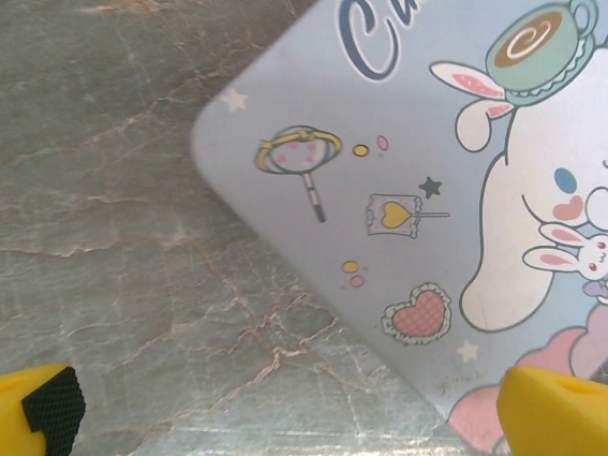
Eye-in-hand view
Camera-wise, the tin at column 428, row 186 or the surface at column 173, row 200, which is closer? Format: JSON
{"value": "tin at column 428, row 186"}
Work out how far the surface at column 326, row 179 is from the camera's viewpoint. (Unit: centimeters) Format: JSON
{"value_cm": 11}
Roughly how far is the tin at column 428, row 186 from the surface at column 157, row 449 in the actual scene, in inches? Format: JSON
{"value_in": 6}
